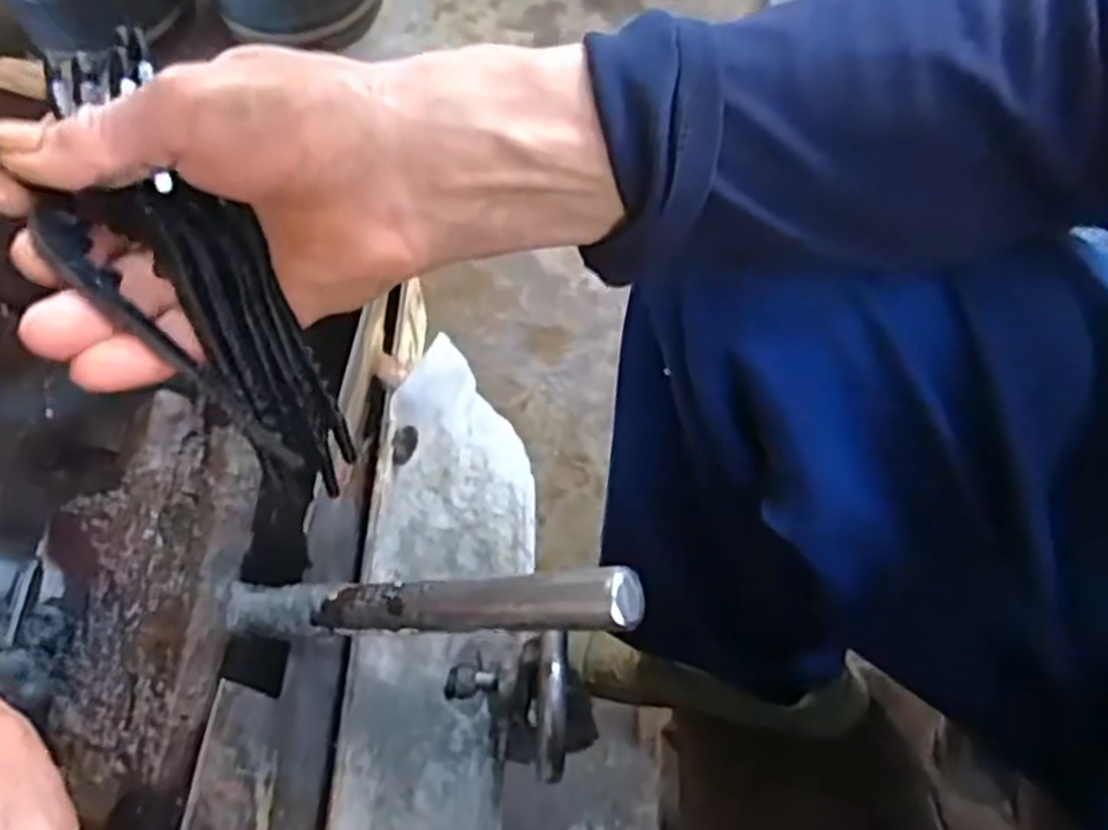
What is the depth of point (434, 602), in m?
0.304
